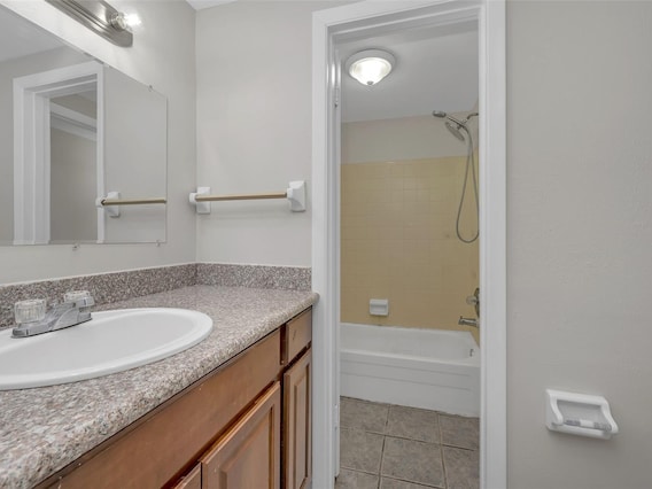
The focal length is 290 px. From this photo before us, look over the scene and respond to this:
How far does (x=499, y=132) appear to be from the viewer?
3.36 ft

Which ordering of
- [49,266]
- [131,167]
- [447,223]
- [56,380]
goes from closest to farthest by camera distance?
[56,380], [49,266], [131,167], [447,223]

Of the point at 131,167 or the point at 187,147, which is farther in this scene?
the point at 187,147

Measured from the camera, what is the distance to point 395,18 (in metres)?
1.15

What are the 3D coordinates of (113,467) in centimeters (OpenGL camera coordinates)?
(-29, -31, -40)

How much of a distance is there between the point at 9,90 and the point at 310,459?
1558mm

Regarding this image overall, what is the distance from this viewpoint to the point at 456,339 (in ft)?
7.91

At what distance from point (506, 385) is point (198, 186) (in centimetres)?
156

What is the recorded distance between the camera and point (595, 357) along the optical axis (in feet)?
3.17

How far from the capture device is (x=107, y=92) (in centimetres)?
102

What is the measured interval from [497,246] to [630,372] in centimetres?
58

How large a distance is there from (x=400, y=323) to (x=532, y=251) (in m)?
1.78

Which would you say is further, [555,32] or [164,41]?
[164,41]

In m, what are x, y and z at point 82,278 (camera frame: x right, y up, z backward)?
(-0.77, -0.11, -0.92)

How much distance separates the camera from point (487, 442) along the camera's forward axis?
3.44ft

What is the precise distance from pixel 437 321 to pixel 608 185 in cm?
181

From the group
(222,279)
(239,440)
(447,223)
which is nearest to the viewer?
(239,440)

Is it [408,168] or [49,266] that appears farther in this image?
[408,168]

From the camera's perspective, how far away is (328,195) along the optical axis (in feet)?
4.05

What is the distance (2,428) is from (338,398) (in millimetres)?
1249

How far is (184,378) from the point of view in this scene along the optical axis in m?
0.49

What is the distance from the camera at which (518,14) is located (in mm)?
1019

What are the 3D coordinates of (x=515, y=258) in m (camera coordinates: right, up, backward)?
(0.69, -0.05, -1.03)
